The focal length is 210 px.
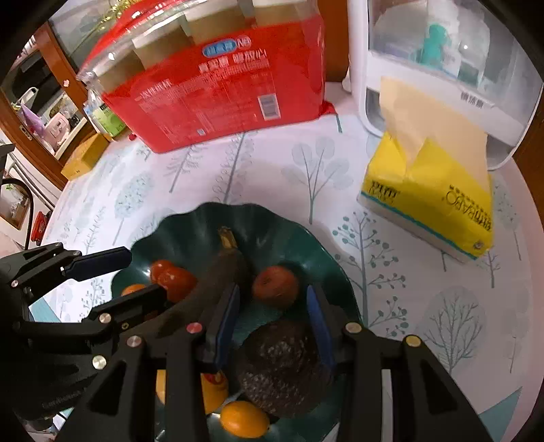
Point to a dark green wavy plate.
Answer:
(190, 224)

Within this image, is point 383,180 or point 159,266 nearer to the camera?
point 383,180

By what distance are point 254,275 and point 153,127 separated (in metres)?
0.239

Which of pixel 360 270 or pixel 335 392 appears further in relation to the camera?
pixel 360 270

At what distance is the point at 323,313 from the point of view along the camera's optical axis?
8.7 cm

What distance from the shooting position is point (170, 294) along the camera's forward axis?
5.61 inches

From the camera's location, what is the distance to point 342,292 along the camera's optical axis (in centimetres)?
13.3

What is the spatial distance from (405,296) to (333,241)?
80 millimetres

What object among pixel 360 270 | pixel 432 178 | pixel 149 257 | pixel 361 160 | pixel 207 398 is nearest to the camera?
pixel 207 398

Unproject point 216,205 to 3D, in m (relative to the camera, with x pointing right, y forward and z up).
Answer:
(-0.050, 0.181, 0.025)

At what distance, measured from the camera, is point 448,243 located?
0.440 ft

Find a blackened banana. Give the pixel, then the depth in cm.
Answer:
(218, 272), 14.7 cm

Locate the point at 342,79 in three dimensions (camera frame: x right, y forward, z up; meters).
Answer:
(0.129, 0.289, 0.286)

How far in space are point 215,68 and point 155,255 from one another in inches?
7.98

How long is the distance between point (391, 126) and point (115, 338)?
233 mm

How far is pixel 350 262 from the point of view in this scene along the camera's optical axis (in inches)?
6.47

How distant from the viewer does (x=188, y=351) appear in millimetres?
62

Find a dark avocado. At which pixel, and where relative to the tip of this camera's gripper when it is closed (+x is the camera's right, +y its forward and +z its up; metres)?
[282,367], offset (0.004, -0.039, -0.032)

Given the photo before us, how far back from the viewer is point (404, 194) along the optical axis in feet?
0.447

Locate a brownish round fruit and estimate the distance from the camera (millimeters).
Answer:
[275,287], 136 millimeters

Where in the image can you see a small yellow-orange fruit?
(243, 420)

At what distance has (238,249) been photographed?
0.562 ft

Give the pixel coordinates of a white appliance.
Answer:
(442, 68)
